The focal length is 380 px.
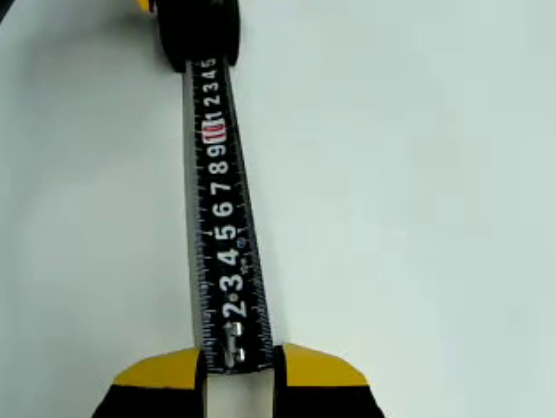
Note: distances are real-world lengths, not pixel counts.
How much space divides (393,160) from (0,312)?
7.73 inches

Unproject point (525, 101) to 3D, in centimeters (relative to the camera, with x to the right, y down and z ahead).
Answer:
(15.4, -6.0, 18.8)

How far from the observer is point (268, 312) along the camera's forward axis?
0.140 m

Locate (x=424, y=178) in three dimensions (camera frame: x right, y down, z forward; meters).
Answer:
(0.068, -0.013, 0.165)

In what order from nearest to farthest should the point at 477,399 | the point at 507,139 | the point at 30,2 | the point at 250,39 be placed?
the point at 477,399
the point at 507,139
the point at 250,39
the point at 30,2

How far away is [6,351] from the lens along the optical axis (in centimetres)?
12.6

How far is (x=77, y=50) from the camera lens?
0.204 m

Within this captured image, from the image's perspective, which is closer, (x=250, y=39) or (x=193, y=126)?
(x=193, y=126)

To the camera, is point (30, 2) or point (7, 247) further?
point (30, 2)

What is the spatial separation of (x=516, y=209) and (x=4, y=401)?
0.823 ft

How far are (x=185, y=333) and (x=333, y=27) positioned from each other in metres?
0.189

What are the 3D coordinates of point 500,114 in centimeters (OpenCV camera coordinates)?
(12.9, -4.9, 18.3)

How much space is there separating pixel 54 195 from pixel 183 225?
70 mm

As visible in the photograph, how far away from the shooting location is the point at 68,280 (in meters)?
0.142

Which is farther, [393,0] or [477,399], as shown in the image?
[393,0]

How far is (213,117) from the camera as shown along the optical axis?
0.561ft

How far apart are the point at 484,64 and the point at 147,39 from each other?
21.5cm

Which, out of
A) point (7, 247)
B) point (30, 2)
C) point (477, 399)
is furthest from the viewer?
point (30, 2)

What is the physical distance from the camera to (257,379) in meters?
0.129

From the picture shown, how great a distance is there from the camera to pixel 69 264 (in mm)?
145

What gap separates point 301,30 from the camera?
8.16 inches

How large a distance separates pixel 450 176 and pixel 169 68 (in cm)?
16.1

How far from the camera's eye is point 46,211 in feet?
0.509
